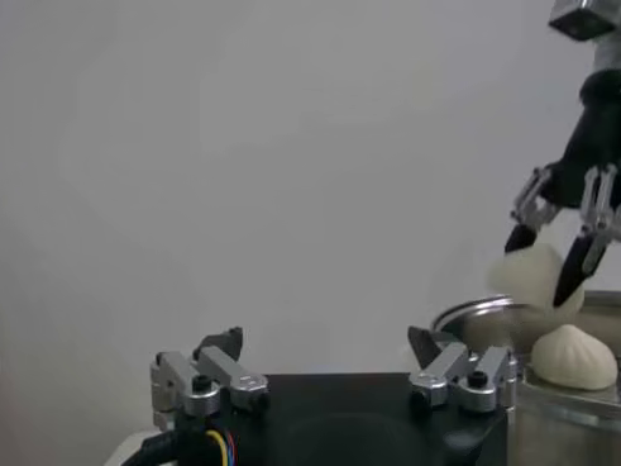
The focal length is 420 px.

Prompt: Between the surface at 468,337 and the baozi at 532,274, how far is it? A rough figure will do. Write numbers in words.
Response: One hundred twenty-nine millimetres

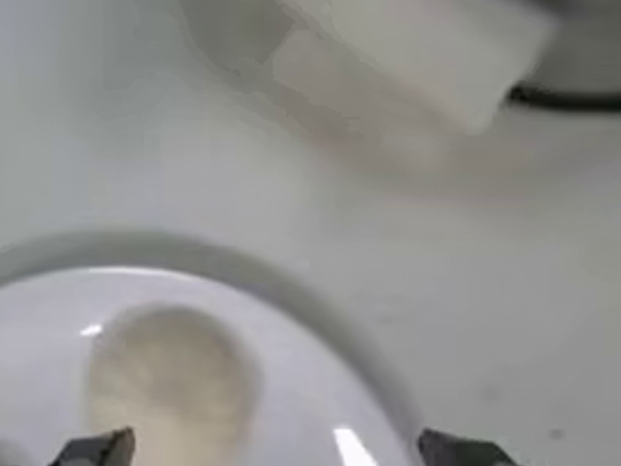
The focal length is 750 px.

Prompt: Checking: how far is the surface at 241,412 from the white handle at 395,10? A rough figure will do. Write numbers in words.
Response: Two hundred twenty-seven millimetres

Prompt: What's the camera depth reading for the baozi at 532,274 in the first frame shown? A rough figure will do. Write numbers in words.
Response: Three hundred fifty-five millimetres

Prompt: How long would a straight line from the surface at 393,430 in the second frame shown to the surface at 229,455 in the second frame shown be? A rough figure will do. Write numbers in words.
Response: Eighty-seven millimetres

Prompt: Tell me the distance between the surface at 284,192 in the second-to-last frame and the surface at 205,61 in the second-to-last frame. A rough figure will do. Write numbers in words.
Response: Two hundred thirty-nine millimetres

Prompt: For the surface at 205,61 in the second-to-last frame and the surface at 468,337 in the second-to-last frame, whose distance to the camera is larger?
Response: The surface at 205,61 in the second-to-last frame

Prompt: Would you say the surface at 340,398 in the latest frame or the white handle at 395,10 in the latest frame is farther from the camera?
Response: The surface at 340,398 in the latest frame

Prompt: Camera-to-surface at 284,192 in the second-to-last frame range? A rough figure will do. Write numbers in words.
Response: Six hundred fifty-nine millimetres

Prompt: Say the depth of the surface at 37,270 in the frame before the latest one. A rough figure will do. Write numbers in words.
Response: Six hundred eighty millimetres

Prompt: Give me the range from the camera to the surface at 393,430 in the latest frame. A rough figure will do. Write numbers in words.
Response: Three hundred ninety-seven millimetres

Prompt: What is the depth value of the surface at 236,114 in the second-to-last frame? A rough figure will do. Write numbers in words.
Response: Six hundred fifty-two millimetres

